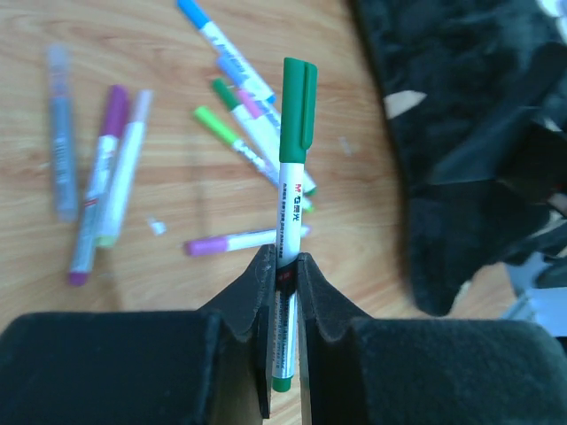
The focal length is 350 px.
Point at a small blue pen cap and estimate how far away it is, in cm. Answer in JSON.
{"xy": [225, 64], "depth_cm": 32.2}
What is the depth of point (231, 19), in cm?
35.2
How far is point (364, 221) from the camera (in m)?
0.405
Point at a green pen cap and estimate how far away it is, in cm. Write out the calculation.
Location: (219, 86)
Edges: (214, 80), (235, 107)
Size in pixels = sqrt((235 - 214)^2 + (107 - 80)^2) = 34 px
True size: about 2.9 cm
Depth = focal length * true size / size in pixels = 350 * 2.9 / 34 = 29.9 cm
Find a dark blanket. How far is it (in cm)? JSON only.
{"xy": [462, 52], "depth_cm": 40.7}
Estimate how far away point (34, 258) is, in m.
0.197
